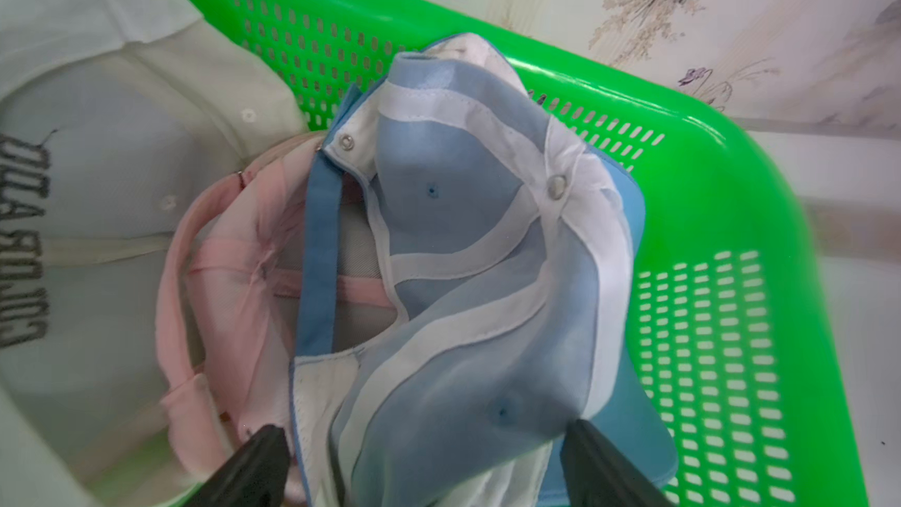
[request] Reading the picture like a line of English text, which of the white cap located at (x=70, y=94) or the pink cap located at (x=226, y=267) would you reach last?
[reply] the pink cap
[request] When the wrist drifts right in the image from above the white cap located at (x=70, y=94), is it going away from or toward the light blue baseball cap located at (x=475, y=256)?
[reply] toward
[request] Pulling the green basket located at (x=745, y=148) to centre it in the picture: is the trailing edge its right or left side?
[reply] right
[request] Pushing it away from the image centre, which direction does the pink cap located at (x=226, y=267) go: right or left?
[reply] left
